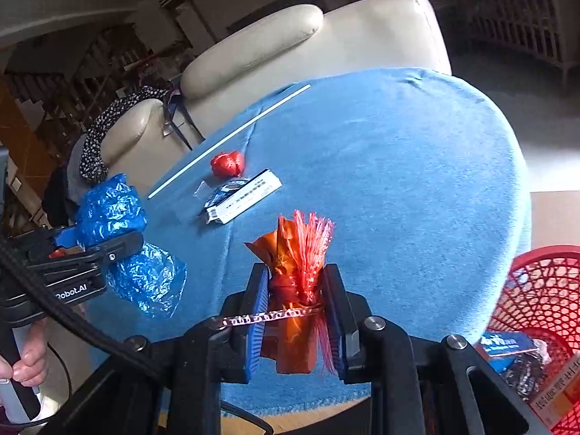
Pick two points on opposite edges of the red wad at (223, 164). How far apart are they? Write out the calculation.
True size ~ 6.8 cm
Opposite edges: (210, 166), (245, 163)
Size in pixels = sqrt((245 - 210)**2 + (166 - 163)**2) = 35 px
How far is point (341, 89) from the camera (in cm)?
62.1
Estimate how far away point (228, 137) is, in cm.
73.6
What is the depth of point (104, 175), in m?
0.999
